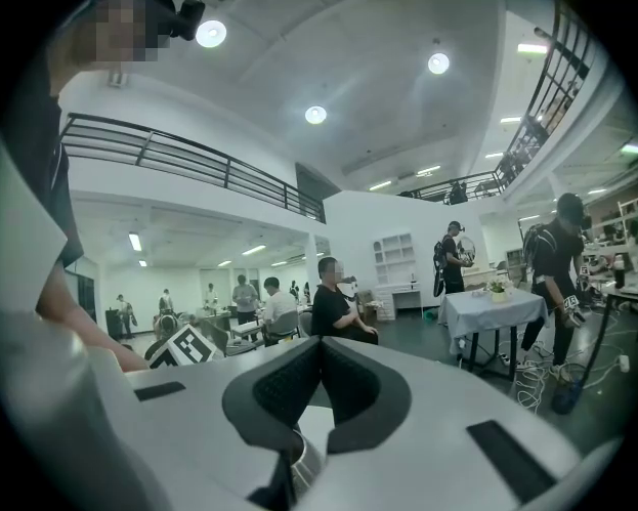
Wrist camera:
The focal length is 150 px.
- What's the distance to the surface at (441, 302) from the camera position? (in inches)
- Approximately 61.4 in
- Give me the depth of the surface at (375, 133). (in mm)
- Approximately 4849 mm
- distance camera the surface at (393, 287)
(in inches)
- Approximately 136.3 in
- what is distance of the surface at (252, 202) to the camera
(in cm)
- Approximately 317.1 cm
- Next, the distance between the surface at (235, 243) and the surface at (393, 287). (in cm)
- Approximately 466.2 cm
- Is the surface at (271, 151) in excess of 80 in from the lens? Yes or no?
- Yes
